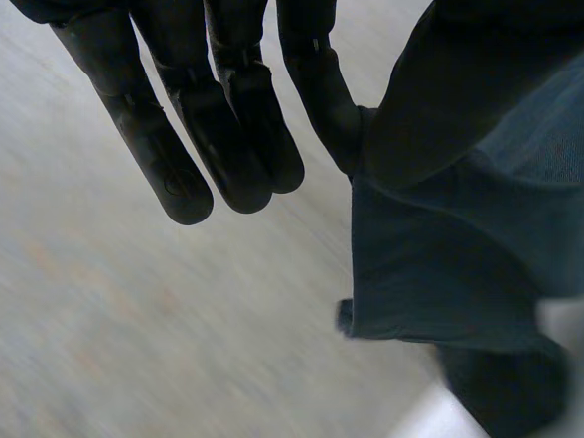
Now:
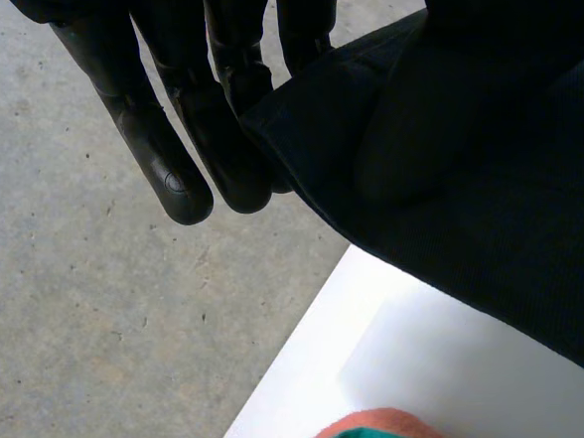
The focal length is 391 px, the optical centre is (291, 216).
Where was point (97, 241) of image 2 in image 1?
[259, 356]
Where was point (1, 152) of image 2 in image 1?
[207, 282]
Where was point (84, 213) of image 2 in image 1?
[253, 333]
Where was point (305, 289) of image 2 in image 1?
[406, 420]
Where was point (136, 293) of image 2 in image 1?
[280, 401]
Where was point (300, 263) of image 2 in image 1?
[405, 398]
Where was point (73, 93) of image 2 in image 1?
[258, 245]
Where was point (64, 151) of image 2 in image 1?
[246, 286]
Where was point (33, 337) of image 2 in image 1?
[206, 420]
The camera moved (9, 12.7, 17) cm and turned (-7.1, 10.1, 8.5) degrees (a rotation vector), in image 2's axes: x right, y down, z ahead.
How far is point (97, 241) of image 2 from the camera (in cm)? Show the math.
Same point in image 1: (259, 356)
Lens distortion: small
Corrected for the turn = (259, 356) rotated by (7.1, -10.1, -8.5) degrees = (208, 314)
Shift in x = 208 - 97 = 111 px
Pixels from centre = 208 - 291 = -83 px
Depth = (focal length * move right - pixels from centre * move ahead) / shift = (391 * 9 - (-83) * 17) / 111 = (3519 - (-1411)) / 111 = 4930 / 111 = 44.4 cm
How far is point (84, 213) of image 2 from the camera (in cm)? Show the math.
Same point in image 1: (253, 333)
Lens distortion: small
Corrected for the turn = (253, 333) rotated by (7.1, -10.1, -8.5) degrees = (198, 294)
Shift in x = 198 - 84 = 114 px
Pixels from centre = 198 - 291 = -93 px
Depth = (focal length * move right - pixels from centre * move ahead) / shift = (391 * 9 - (-93) * 17) / 114 = (3519 - (-1581)) / 114 = 5100 / 114 = 44.7 cm
